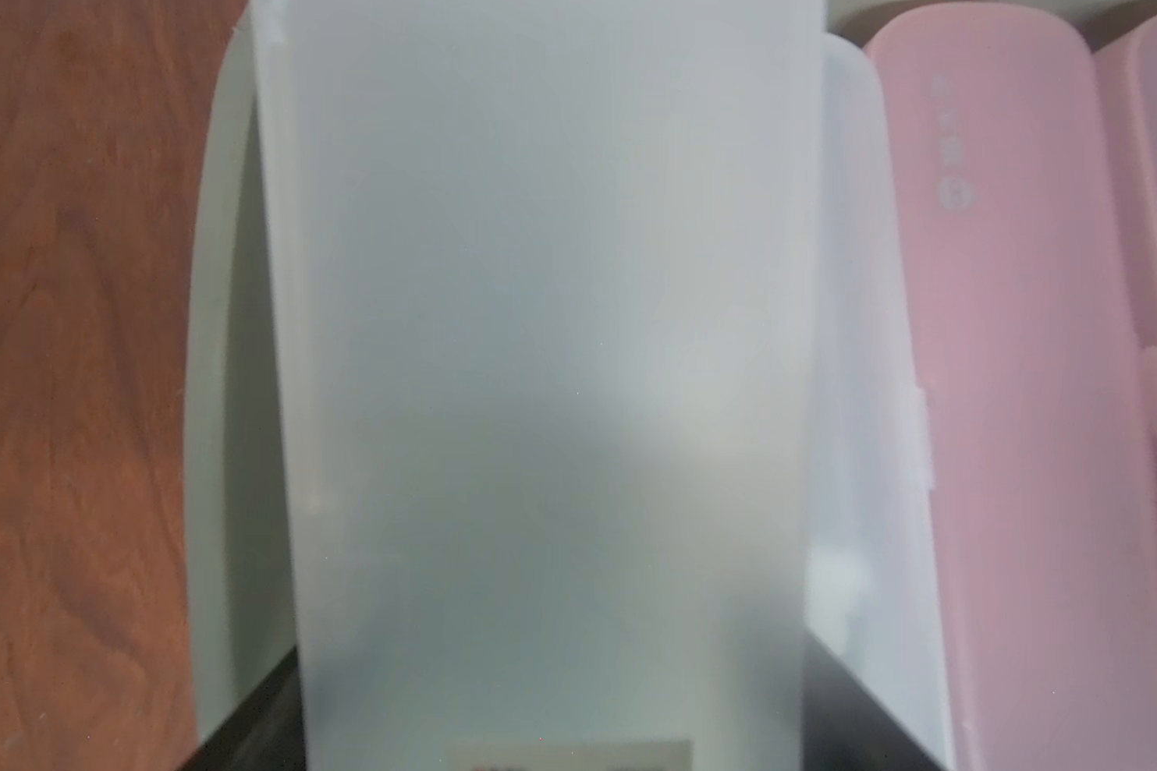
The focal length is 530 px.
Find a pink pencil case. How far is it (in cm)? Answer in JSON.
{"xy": [1062, 649], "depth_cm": 14.7}
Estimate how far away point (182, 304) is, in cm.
17.2
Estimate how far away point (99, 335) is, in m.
0.169
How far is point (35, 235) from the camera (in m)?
0.171
